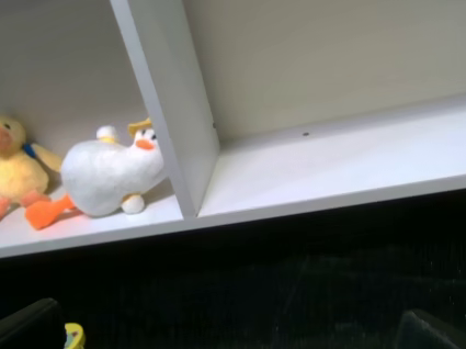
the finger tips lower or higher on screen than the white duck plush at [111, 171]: lower
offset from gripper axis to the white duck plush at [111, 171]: left by 122 millimetres and down by 65 millimetres
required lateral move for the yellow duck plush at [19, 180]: left
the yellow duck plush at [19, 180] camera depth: 433 millimetres
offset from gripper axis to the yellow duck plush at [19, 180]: left by 268 millimetres and down by 112 millimetres
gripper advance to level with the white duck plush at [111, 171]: 237 millimetres
